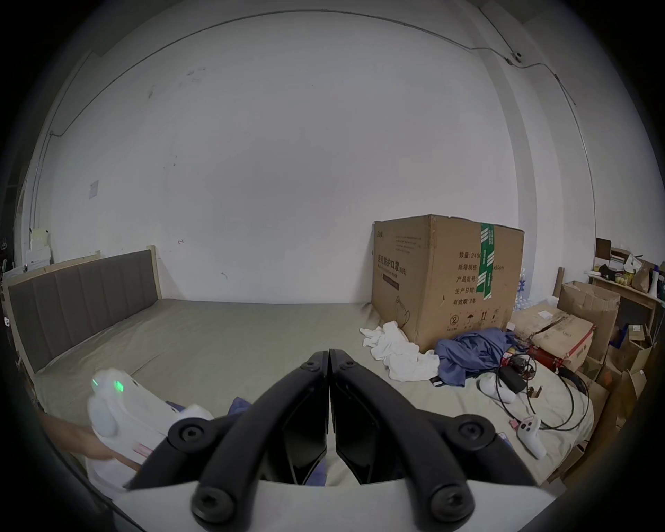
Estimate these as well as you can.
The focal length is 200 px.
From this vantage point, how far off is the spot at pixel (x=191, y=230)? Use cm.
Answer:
104.8 cm.
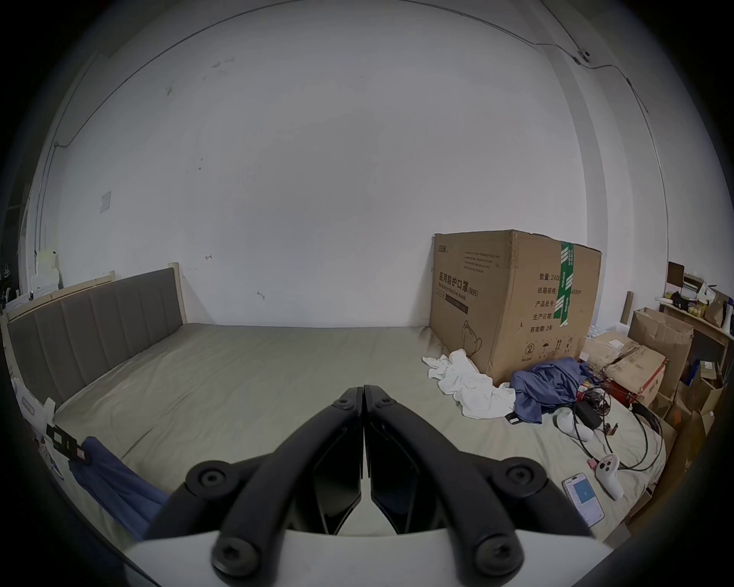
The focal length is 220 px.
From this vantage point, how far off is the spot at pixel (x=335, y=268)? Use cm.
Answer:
108.6 cm.
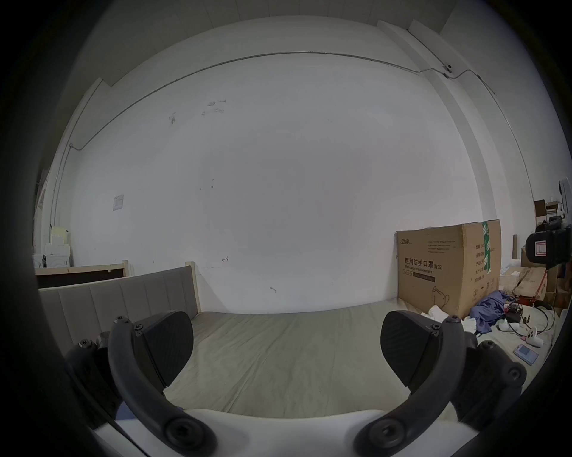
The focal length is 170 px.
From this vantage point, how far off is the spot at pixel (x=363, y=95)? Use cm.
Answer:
117.3 cm.
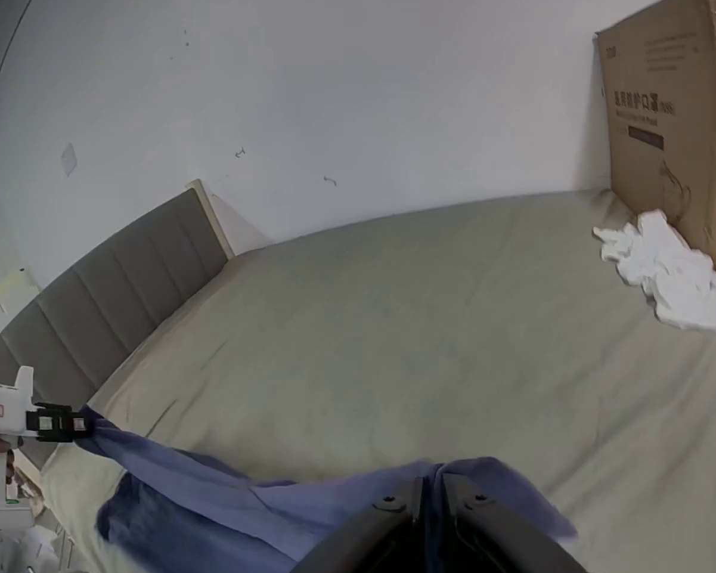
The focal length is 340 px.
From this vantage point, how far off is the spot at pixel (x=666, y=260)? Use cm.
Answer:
37.9 cm.
